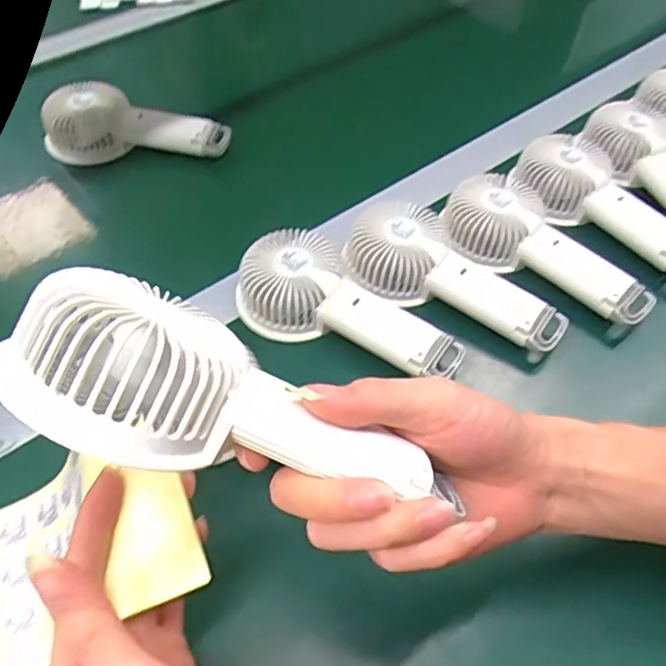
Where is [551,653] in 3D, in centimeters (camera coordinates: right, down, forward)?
(12.3, 18.1, 33.5)

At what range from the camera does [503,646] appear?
0.341 meters

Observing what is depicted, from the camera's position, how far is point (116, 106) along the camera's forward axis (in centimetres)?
57.1

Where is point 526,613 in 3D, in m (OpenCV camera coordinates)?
(0.112, 0.162, 0.344)

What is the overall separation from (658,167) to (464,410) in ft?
1.401

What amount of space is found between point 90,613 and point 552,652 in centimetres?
25.7

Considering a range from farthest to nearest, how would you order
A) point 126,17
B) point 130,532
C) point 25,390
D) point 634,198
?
point 126,17 > point 634,198 > point 130,532 > point 25,390

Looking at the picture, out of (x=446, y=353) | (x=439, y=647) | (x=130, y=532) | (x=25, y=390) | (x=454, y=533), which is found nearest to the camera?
(x=25, y=390)

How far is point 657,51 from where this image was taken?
2.555 feet

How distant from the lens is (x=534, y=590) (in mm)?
347

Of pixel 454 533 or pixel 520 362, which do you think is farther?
pixel 520 362

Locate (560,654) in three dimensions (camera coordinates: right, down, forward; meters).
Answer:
(0.128, 0.181, 0.334)

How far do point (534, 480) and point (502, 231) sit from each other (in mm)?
264

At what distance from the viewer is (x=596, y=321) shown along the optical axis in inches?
18.23

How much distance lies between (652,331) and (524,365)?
118 millimetres

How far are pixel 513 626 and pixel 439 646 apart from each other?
4.4 centimetres

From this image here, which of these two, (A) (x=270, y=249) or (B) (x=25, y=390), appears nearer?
(B) (x=25, y=390)

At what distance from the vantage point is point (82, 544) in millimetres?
253

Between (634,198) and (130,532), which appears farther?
(634,198)

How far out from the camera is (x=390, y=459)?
22.7cm

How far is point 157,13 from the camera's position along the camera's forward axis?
76.4cm

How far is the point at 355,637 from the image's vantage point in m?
0.347

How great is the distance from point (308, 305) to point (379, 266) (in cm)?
6.6
